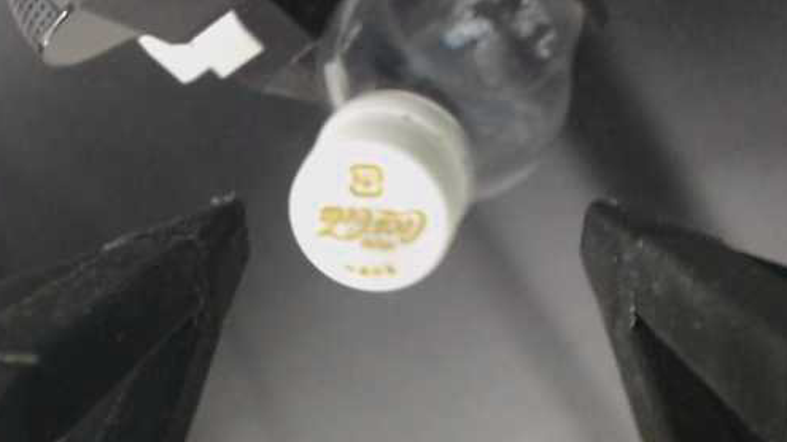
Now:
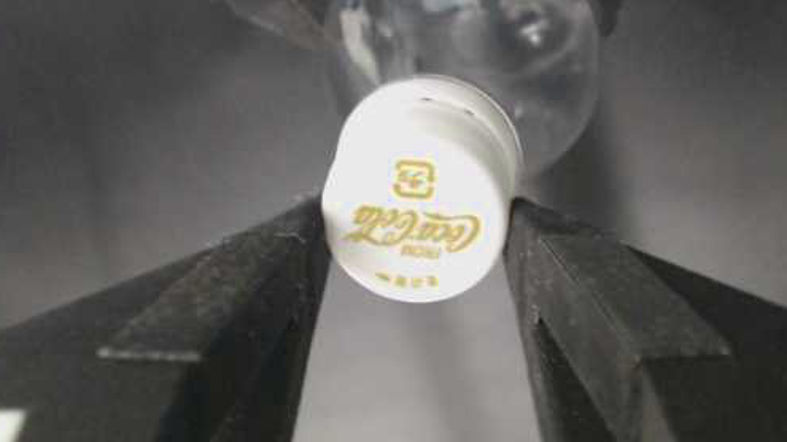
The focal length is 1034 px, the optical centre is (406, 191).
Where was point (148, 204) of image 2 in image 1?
[255, 281]
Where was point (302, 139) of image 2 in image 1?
hidden
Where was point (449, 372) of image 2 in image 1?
[563, 378]
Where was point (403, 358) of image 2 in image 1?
[516, 374]
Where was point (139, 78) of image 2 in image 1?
[218, 170]
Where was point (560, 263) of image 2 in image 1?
on the gripper
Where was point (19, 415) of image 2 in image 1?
moved
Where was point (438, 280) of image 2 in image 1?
[395, 269]
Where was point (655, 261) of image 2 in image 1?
on the gripper
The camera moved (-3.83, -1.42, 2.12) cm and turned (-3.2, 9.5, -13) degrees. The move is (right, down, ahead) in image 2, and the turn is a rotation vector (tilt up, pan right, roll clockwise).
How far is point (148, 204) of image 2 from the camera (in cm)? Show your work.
In image 1: (255, 281)
Lens distortion: small
Corrected for the turn = (255, 281) rotated by (3.2, -9.5, 13) degrees = (65, 168)
Parallax in x = 65 − 148 = -83 px
Pixels from centre = 65 − 406 = -341 px
Depth = (focal length × move right − pixels from centre × move ahead) / parallax = (1034 × (-3.83) − (-341) × 2.12) / (-83) = (-3960.22 − (-722.92)) / (-83) = -3237.3 / (-83) = 39.0 cm
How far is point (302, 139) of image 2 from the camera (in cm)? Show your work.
In image 1: hidden, so can't triangulate
Estimated depth ≈ 36.9 cm
